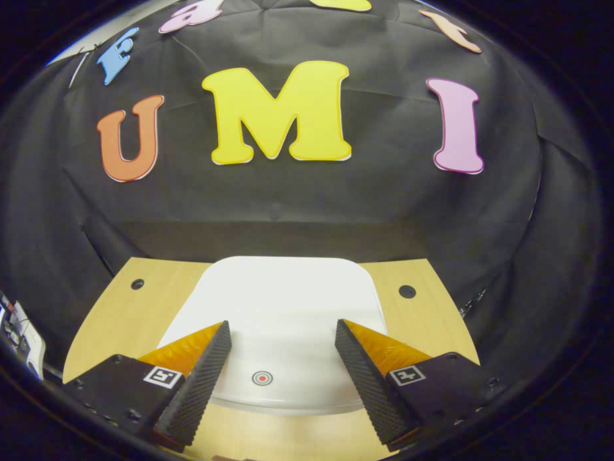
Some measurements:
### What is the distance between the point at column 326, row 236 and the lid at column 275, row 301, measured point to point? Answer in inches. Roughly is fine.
Somewhere around 16 inches.

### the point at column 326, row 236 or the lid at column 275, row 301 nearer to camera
The lid at column 275, row 301 sits closer.

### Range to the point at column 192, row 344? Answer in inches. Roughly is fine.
About 4 inches from the camera.

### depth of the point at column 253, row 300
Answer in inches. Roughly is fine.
Around 8 inches.

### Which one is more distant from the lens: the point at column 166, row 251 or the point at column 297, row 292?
The point at column 166, row 251 is deeper.

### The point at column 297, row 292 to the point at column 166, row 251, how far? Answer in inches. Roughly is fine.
About 25 inches, straight-line.

